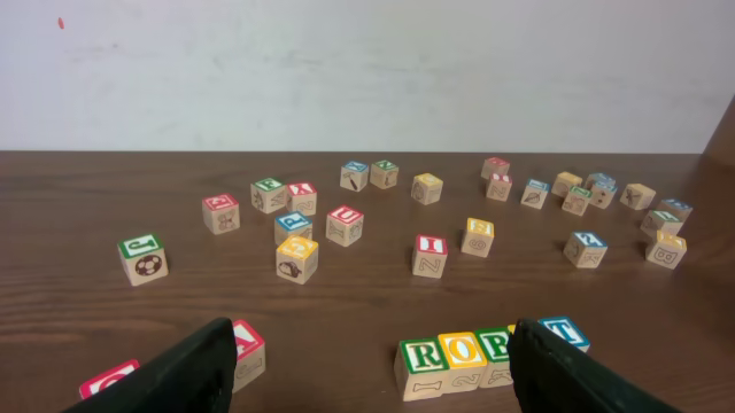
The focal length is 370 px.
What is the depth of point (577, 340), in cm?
28.9
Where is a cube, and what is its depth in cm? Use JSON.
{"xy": [586, 248], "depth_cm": 41.2}
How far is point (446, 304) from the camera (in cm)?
35.0
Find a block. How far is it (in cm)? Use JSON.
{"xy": [141, 251], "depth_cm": 31.8}
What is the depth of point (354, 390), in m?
0.27
